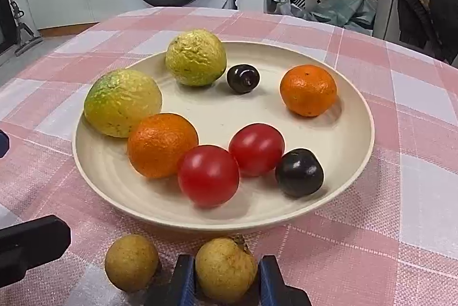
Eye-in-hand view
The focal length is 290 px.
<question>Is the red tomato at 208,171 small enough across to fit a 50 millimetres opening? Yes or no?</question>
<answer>yes</answer>
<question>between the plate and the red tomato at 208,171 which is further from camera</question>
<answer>the plate</answer>
